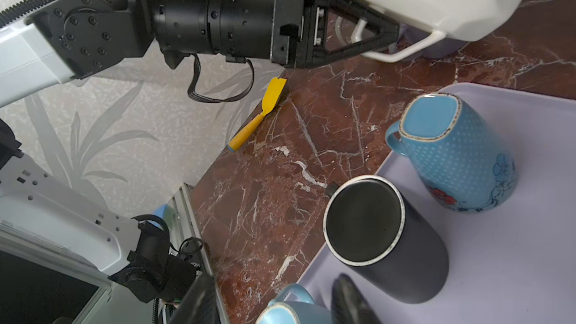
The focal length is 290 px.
**If the goal is to move the gripper toward the red flower decal at 443,197, is the correct sideways direction left or right?**
right

**Going sideways, which direction moves the gripper away from the black mug at 381,238: right or left?**
left

**Does the gripper undershoot the black mug at 381,238 with its fingertips when it advances 6cm in its pointing direction? Write 1 for yes and 0 for no.**
1

